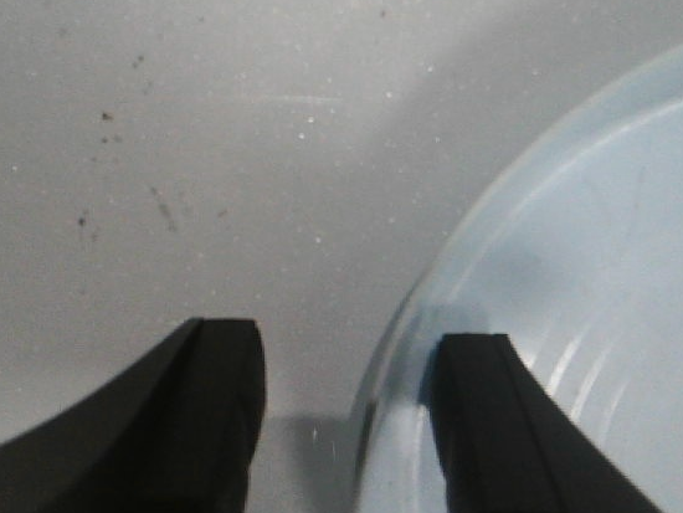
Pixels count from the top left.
### Taking depth into account, what's the distance between the surface at (x=645, y=343) and the surface at (x=37, y=461) (centimetres)? Answer in JSON.
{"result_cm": 11.4}

### What's the distance from my viewpoint to the surface at (x=574, y=71) (centimetres)? Answer in JSON.
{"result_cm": 12.0}

### Is the surface at (x=455, y=92) nearer than 26 cm to the camera or not? Answer in JSON.
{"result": true}

### From this vantage point, how far off is the surface at (x=256, y=0) (centimetres)? Answer in JSON.
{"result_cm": 11.4}

### How far is the surface at (x=596, y=437) from me, looking through this camera (centimetres)? Answer in JSON.
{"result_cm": 13.2}

### Which is farther from the spot the photo was taken from, the surface at (x=37, y=461) or the surface at (x=645, y=343)? Answer in JSON.
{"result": "surface at (x=645, y=343)"}

### Find the distance between the surface at (x=307, y=149) and the camera. Give it in centimetres. Answer in JSON.
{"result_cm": 11.9}

